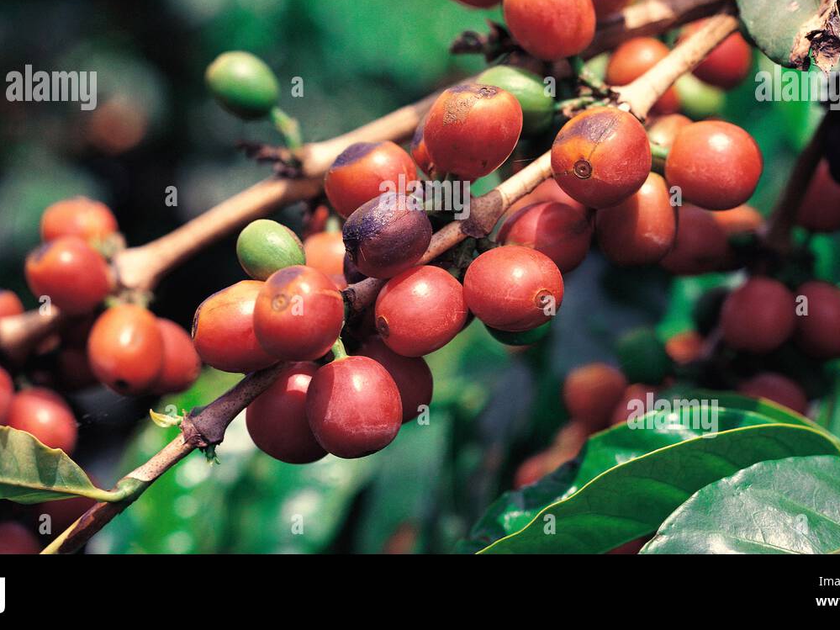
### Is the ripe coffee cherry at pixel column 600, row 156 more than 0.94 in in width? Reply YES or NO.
NO

